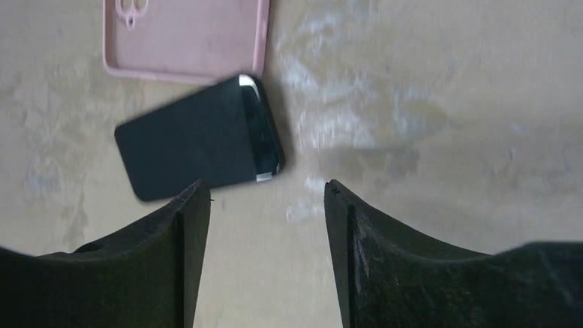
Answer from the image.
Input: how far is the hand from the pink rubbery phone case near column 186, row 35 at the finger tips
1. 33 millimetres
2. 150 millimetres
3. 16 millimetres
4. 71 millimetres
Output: 2
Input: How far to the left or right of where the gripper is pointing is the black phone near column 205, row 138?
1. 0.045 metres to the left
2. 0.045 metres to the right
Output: 1
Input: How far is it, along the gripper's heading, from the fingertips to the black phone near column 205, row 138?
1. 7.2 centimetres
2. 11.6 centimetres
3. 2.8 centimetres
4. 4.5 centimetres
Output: 1
